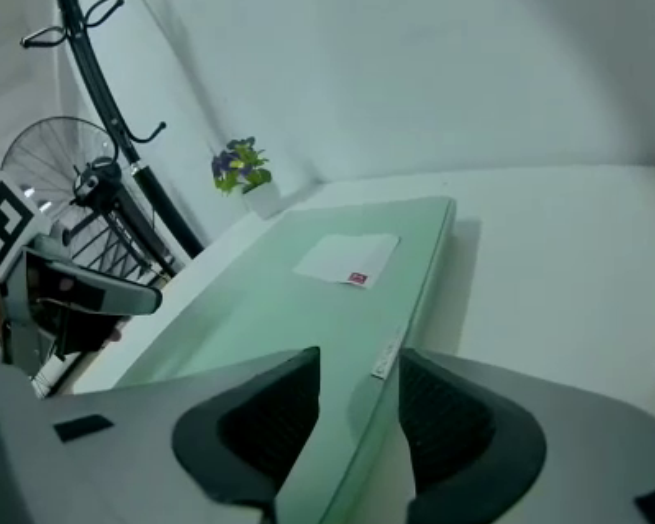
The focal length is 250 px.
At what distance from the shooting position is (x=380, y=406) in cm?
11.5

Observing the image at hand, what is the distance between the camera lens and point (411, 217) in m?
0.212

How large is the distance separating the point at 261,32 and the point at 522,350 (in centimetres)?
57.4

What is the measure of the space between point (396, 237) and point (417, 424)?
14.4cm

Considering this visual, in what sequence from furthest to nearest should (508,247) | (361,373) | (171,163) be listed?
1. (171,163)
2. (508,247)
3. (361,373)

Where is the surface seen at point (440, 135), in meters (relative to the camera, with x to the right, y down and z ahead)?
(0.165, -0.186, 0.312)

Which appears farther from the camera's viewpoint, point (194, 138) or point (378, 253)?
point (194, 138)

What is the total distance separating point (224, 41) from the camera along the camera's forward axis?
0.389 metres

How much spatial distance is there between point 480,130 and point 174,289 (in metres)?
0.556

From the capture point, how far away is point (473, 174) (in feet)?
0.985

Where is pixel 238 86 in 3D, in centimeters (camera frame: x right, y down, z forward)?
(-20.3, -37.1, 45.1)

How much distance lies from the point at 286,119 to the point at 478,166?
370 mm

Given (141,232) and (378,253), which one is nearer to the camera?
(378,253)

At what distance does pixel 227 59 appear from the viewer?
0.417 metres

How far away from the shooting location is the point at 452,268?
20.4 cm

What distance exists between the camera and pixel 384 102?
0.326m

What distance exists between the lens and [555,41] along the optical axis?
0.144 meters

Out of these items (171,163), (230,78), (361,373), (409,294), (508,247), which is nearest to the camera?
(361,373)

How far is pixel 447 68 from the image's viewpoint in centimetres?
24.3

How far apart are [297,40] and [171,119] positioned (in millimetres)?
589

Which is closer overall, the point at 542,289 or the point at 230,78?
the point at 542,289

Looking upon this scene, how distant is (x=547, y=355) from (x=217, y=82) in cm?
71.3

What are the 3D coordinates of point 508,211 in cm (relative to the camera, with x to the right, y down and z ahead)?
(19.3, -5.1, 22.0)
